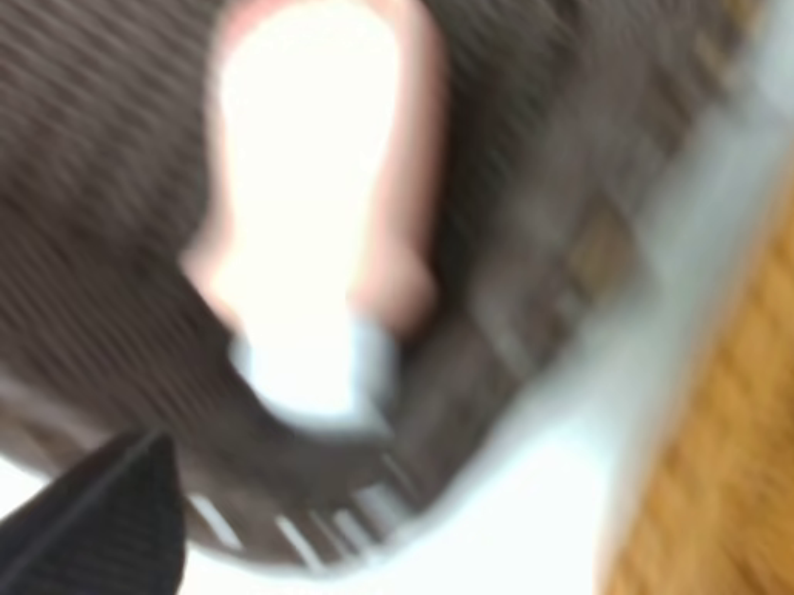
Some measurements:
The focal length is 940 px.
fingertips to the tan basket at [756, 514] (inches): 5.7
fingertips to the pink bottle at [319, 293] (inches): 5.0
